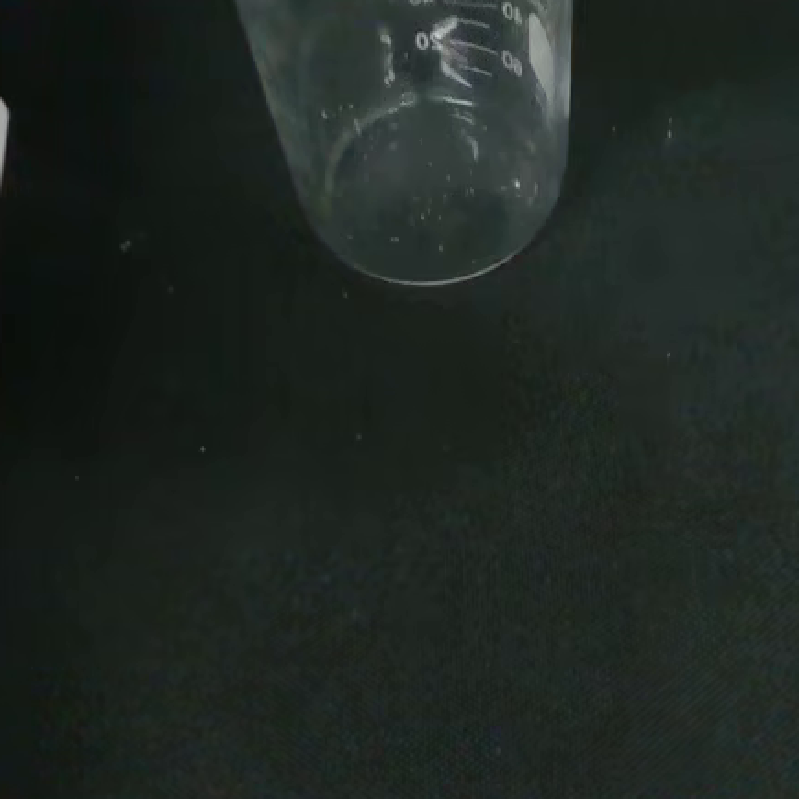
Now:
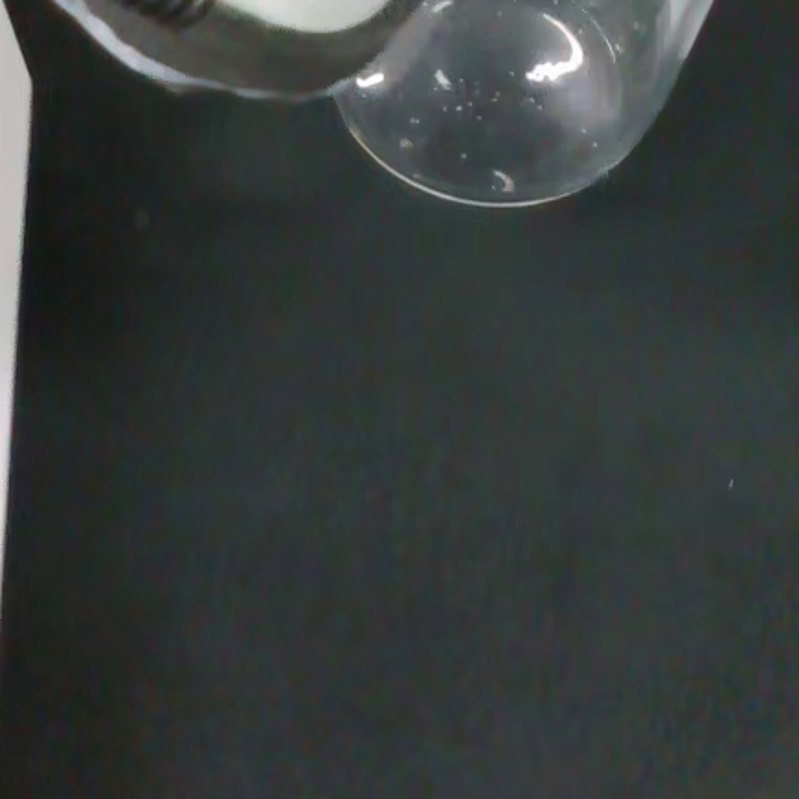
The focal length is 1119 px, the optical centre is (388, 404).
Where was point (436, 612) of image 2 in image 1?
[455, 676]
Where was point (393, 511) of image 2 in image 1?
[403, 551]
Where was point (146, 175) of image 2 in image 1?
[128, 183]
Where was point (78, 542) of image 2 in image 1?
[34, 606]
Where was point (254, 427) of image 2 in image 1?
[239, 458]
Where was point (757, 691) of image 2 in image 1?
out of view
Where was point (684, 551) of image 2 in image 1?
[784, 586]
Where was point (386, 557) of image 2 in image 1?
[394, 609]
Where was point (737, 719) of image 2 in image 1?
out of view
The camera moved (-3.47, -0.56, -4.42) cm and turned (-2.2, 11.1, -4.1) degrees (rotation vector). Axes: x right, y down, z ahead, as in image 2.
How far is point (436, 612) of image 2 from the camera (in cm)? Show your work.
Match in image 1: (455, 676)
Lens distortion: small
Without the rotation = (455, 676) rotated by (2.2, -11.1, 4.1) degrees = (220, 629)
Disparity in x = 220 − 436 = -216 px
Pixels from centre = 220 − 388 = -168 px
Depth = (focal length × move right − pixels from centre × move ahead) ÷ disparity = (1119 × (-3.47) − (-168) × (-4.42)) ÷ (-216) = (-3882.93 − 742.56) ÷ (-216) = -4625.49 ÷ (-216) = 21.4 cm
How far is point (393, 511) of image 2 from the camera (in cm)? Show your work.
Match in image 1: (403, 551)
Lens distortion: small
Without the rotation = (403, 551) rotated by (2.2, -11.1, 4.1) degrees = (175, 502)
Disparity in x = 175 − 393 = -218 px
Pixels from centre = 175 − 388 = -213 px
Depth = (focal length × move right − pixels from centre × move ahead) ÷ disparity = (1119 × (-3.47) − (-213) × (-4.42)) ÷ (-218) = (-3882.93 − 941.46) ÷ (-218) = -4824.39 ÷ (-218) = 22.1 cm
